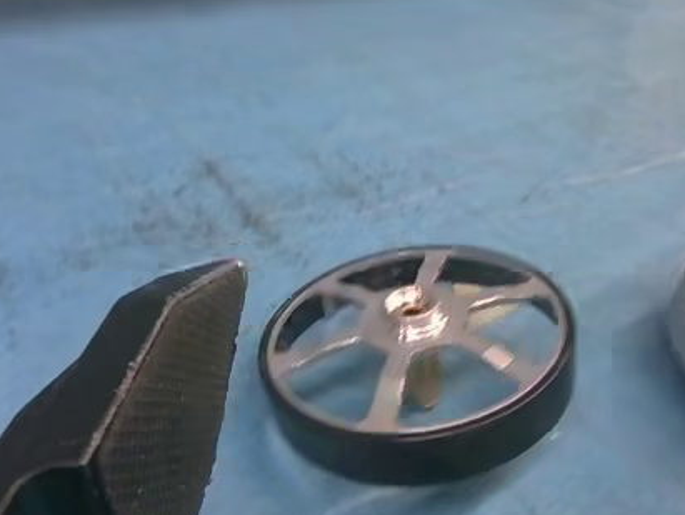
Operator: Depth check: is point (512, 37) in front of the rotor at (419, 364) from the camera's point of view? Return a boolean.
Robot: False
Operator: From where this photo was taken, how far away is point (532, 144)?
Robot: Around 312 millimetres
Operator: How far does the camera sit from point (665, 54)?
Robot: Around 432 millimetres
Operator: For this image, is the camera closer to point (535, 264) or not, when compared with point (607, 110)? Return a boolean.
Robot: True
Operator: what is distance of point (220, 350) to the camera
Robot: Around 94 millimetres
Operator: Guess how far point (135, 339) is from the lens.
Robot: Around 74 millimetres
